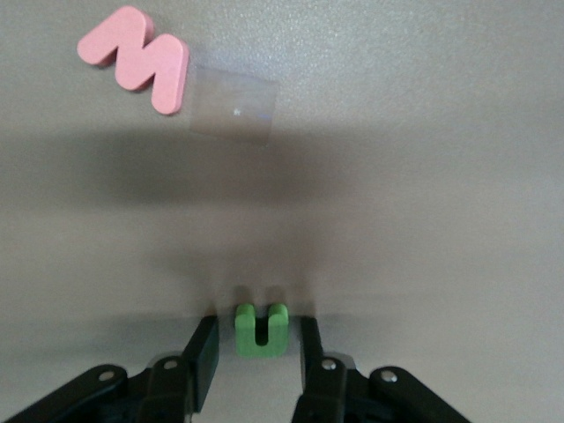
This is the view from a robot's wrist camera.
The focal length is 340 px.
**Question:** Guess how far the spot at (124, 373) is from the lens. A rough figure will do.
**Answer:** 4 in.

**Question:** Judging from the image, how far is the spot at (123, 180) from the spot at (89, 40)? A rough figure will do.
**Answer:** 2 in.

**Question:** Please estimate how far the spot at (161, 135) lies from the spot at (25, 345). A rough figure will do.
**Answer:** 5 in.

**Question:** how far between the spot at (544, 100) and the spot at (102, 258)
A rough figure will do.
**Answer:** 7 in.

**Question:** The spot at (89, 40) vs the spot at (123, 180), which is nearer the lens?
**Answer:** The spot at (89, 40).

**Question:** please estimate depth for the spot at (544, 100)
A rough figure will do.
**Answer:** 5 in.

